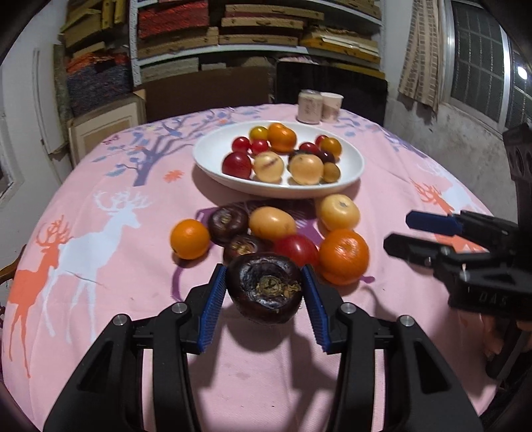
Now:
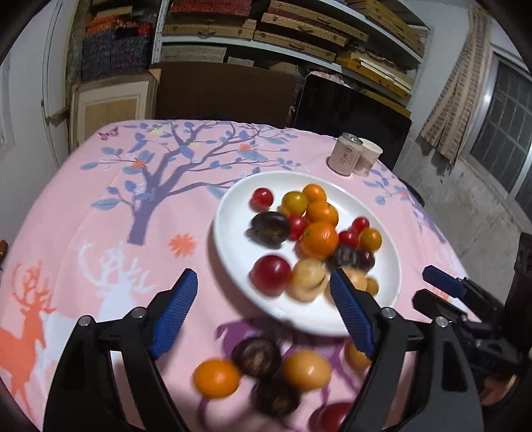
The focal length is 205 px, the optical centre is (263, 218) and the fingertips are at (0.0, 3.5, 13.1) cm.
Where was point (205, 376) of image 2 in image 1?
[177, 232]
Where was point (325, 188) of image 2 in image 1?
[287, 125]
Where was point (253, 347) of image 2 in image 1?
[221, 213]
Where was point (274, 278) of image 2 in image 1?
[237, 165]
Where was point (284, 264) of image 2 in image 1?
[245, 156]
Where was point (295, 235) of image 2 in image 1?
[259, 150]
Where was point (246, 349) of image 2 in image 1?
[216, 216]
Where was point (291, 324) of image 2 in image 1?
[253, 188]
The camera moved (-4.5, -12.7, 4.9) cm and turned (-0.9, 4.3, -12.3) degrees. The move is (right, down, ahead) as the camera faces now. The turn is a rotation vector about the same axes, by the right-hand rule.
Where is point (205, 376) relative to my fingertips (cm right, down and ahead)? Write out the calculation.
In image 1: (177, 232)
Lens distortion: too large to triangulate
Depth by eye ≈ 11.3 cm
Right of the camera ≈ -4.2 cm
Down from the camera ≈ 11.6 cm
From the fingertips = (right, down, depth) − fingertips = (-4.2, 11.6, 11.3) − (0.0, 3.5, 13.1) = (-4.2, 8.1, -1.8) cm
Between the fingers? no
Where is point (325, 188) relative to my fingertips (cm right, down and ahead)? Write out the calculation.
In image 1: (287, 125)
Lens distortion: too large to triangulate
Depth by eye ≈ 33.5 cm
Right of the camera ≈ 10.6 cm
Down from the camera ≈ -5.1 cm
From the fingertips = (right, down, depth) − fingertips = (10.6, -5.1, 33.5) − (0.0, 3.5, 13.1) = (10.6, -8.6, 20.4) cm
Between the fingers? no
